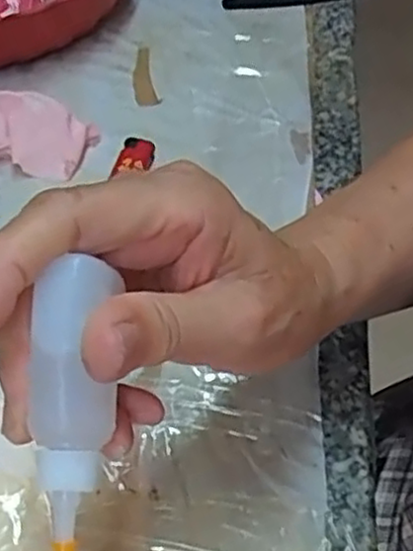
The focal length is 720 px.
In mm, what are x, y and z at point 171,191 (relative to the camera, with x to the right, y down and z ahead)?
(-10, -23, 200)

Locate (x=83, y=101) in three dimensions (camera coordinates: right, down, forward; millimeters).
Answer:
(-80, -112, 467)

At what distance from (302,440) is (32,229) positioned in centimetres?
18.0

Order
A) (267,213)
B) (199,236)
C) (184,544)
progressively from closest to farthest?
(199,236) < (184,544) < (267,213)

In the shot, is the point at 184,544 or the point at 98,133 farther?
the point at 98,133

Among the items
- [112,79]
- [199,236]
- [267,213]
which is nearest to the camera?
[199,236]

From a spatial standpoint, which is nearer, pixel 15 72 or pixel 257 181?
pixel 257 181

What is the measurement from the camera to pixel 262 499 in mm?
292

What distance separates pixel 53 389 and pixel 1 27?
34.9 centimetres

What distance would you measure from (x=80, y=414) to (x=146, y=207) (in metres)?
0.058

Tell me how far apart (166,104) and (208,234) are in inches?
11.64

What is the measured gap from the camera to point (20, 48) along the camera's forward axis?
495 mm

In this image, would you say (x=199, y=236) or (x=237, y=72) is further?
(x=237, y=72)

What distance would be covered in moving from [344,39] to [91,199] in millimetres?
434

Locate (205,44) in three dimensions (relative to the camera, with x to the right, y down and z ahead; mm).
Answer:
(-2, -170, 546)

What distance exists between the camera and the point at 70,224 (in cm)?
18.3

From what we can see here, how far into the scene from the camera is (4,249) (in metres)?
0.176

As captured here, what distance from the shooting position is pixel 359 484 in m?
0.305

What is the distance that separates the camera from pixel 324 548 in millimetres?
282

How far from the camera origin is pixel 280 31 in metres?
0.548

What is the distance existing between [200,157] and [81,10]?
0.145 meters

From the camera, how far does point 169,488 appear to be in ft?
0.953

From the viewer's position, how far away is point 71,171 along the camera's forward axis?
0.428 metres
